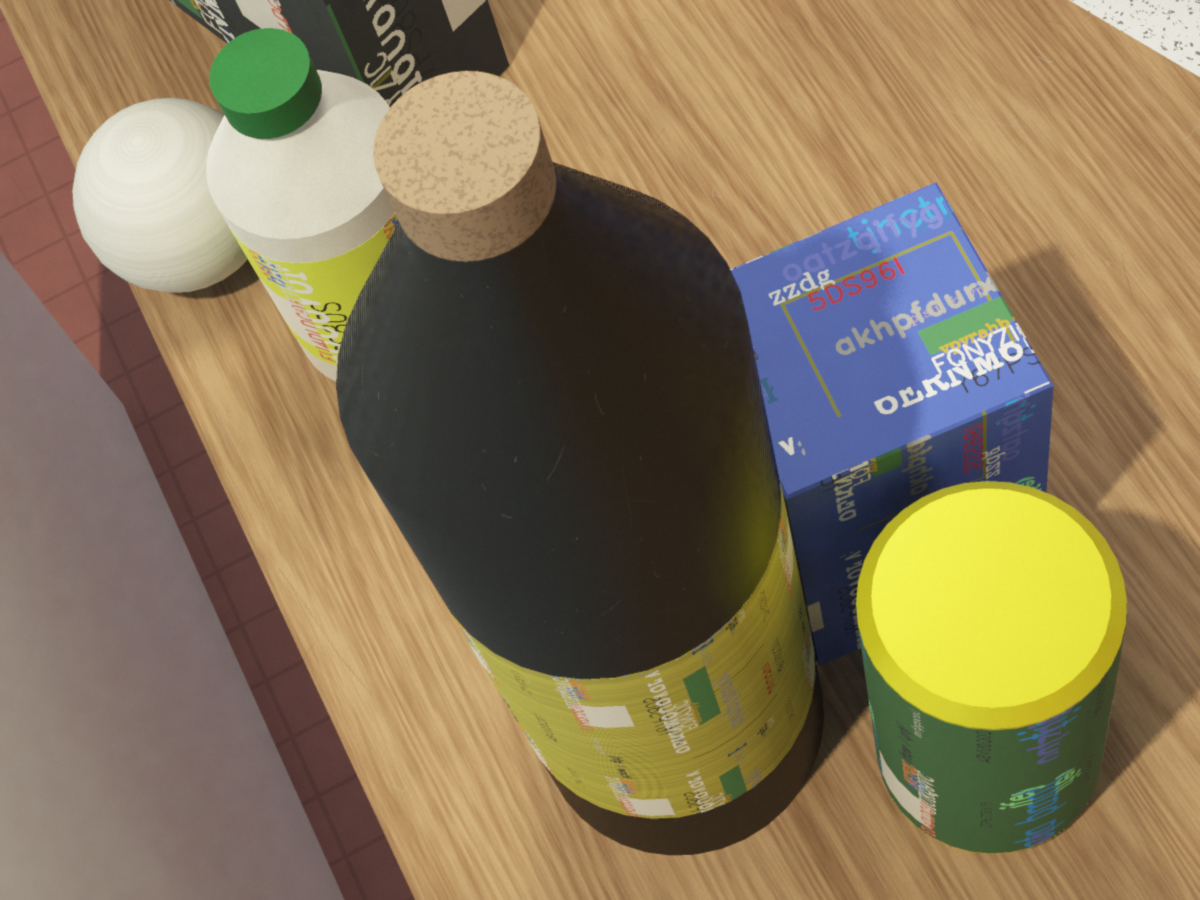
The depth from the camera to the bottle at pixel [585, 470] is 40.5 cm.
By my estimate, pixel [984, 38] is 73.2 cm from the camera.
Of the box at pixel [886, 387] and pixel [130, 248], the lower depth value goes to the box at pixel [886, 387].
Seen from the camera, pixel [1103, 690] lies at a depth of 51.5 cm.
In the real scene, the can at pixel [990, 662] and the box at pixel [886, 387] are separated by 7.9 cm, point to point.
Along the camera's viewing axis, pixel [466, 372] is 39.3 cm out.
